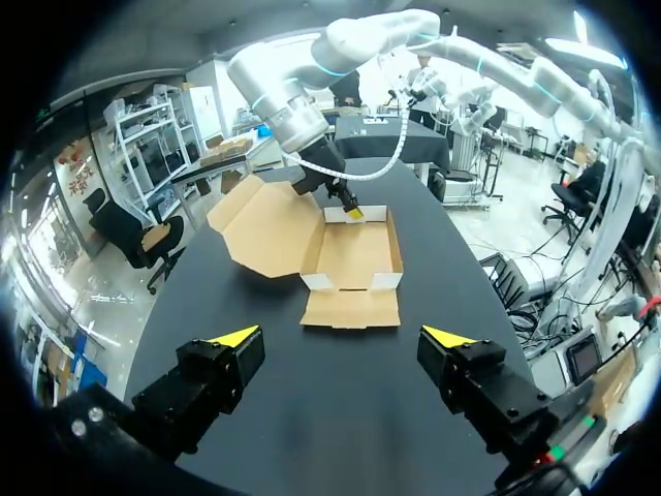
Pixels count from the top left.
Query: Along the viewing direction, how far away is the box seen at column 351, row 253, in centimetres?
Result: 42.2 centimetres
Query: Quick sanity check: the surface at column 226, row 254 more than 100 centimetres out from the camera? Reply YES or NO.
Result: NO
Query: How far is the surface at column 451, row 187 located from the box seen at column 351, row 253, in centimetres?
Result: 161.3 centimetres
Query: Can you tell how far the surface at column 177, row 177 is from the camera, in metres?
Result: 1.305 metres
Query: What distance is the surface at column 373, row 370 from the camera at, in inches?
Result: 10.1 inches
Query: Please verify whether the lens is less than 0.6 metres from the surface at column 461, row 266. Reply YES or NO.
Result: YES
